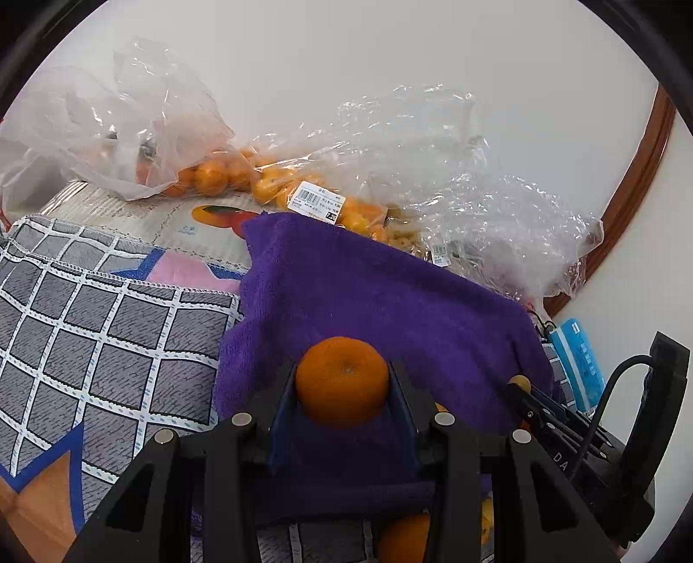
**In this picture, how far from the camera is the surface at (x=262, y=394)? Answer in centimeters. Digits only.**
9.0

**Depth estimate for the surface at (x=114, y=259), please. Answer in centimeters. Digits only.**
14.7

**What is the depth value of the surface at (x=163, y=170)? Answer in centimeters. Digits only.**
16.7

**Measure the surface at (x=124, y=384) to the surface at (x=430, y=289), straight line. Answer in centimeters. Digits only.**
27.4

